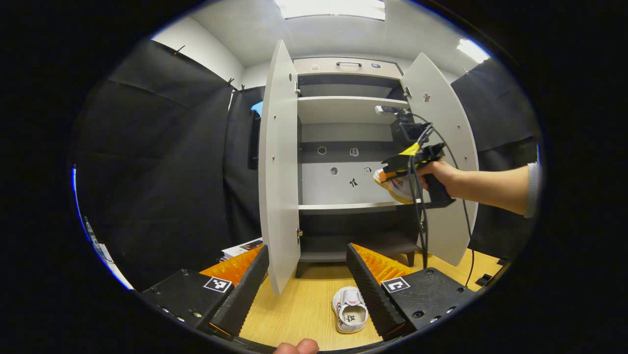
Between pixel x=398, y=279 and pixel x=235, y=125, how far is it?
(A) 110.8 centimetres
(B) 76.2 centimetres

(A)

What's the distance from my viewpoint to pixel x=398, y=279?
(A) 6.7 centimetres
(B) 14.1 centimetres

(A)

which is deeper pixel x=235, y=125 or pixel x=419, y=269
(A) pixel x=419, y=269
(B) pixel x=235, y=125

(B)

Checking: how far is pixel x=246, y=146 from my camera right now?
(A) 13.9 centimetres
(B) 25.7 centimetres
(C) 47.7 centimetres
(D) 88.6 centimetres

(D)

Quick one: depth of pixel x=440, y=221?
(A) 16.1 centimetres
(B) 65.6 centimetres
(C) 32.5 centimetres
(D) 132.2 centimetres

(C)

